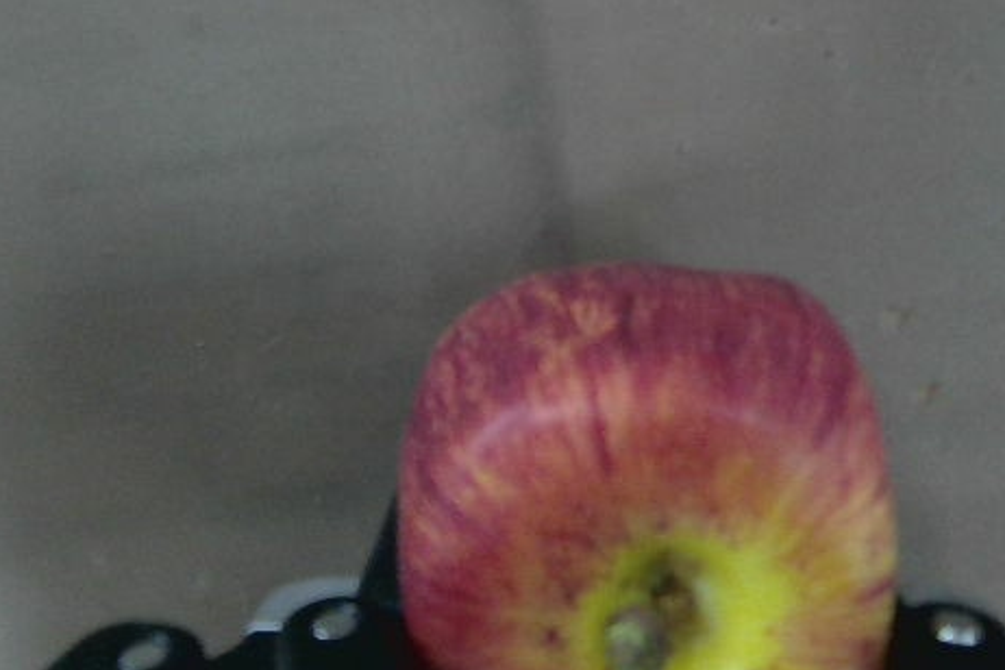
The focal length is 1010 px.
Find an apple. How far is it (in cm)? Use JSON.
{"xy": [647, 525], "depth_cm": 10.2}
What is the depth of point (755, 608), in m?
0.10
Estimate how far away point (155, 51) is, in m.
0.14
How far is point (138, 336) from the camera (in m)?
0.15
